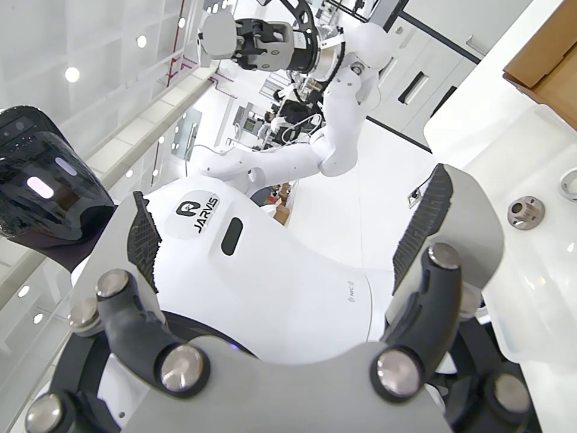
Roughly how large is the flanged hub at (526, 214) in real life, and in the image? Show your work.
True size ≈ 5.4 cm
Edge pixels: (526, 196), (526, 230)
Apparent size = 230 − 196 = 34 px
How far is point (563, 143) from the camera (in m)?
0.422
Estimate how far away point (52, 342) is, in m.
4.184
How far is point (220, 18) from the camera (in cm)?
35.4
